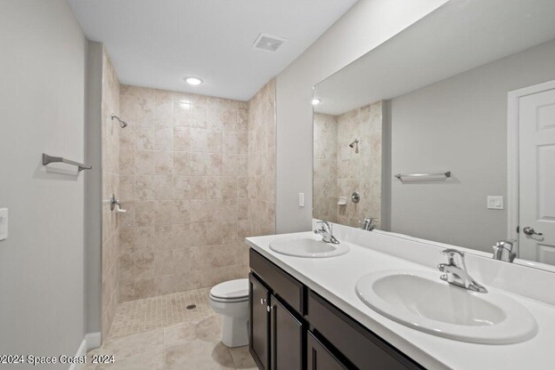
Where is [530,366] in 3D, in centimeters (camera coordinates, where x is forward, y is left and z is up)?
(55, -52, -38)

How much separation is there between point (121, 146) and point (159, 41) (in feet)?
4.17

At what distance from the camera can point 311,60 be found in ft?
6.83

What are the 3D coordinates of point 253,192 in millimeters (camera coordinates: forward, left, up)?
(3189, 291, -92)

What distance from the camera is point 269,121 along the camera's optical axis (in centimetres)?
273

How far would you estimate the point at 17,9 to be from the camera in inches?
41.5

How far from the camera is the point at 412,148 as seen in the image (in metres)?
1.33

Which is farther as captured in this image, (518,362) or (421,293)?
(421,293)

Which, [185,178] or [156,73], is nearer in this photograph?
[156,73]

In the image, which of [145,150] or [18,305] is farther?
[145,150]

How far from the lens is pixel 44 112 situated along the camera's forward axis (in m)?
1.29

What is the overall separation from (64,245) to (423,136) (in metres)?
2.04

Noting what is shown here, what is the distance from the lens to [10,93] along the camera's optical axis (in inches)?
39.7

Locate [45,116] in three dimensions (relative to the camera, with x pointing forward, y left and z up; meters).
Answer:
(1.30, 1.14, 0.34)

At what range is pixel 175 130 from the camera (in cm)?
303

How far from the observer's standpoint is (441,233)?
1187 mm

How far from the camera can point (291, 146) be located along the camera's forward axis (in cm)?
234

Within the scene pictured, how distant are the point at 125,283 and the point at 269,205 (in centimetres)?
177

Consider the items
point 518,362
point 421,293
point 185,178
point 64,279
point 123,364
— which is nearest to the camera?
point 518,362

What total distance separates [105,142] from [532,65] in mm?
2546

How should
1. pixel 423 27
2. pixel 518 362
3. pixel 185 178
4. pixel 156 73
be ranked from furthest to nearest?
pixel 185 178 → pixel 156 73 → pixel 423 27 → pixel 518 362

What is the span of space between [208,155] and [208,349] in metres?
2.02

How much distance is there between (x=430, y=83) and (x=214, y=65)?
1.85 m
